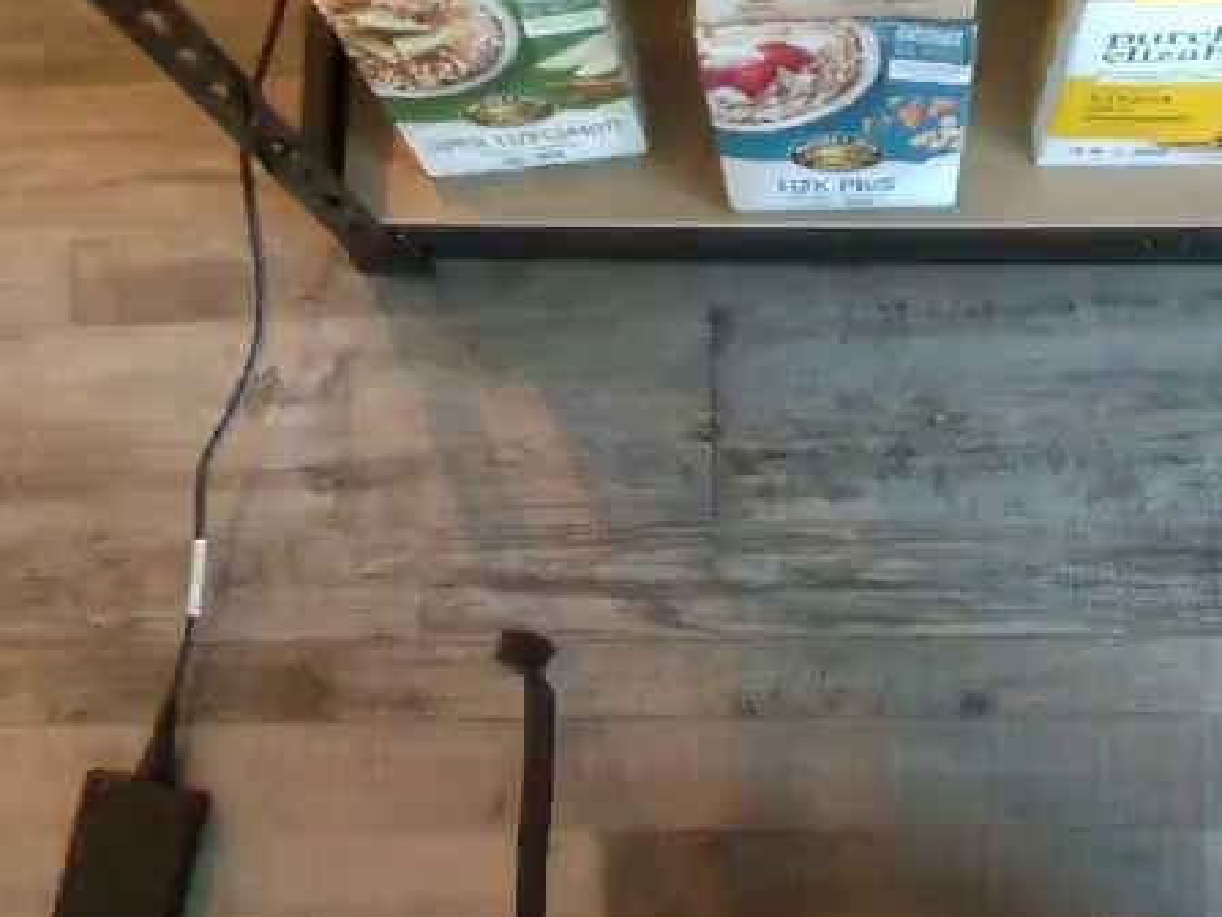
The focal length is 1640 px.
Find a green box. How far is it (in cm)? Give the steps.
Pixel: (489, 58)
Edge pixels: (355, 68), (626, 37)
Span in the image = sqrt((626 - 355)^2 + (68 - 37)^2) = 273 px
True span: about 13.1 cm
Depth = focal length * true span / span in the image = 1640 * 13.1 / 273 = 78.7 cm
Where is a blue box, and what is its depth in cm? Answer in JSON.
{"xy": [841, 75], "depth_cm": 76.7}
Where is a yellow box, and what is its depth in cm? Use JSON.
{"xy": [1206, 47], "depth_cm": 75.8}
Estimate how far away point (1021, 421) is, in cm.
98.1
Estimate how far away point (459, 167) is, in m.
0.913
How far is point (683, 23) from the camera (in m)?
0.934
